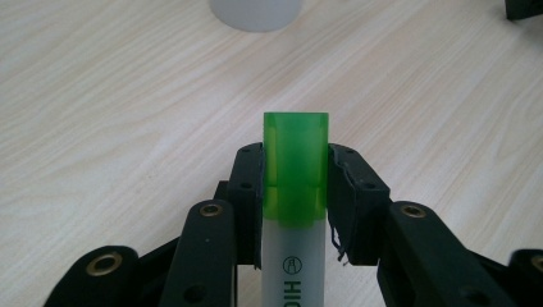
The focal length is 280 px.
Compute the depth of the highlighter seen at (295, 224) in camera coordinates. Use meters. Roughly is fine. 0.09 meters
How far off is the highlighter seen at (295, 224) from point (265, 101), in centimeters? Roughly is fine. 12 centimeters
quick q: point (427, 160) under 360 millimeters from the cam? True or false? true
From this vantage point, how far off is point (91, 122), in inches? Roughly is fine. 7 inches
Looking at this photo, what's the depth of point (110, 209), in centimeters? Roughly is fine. 16 centimeters
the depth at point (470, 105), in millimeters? 214 millimeters
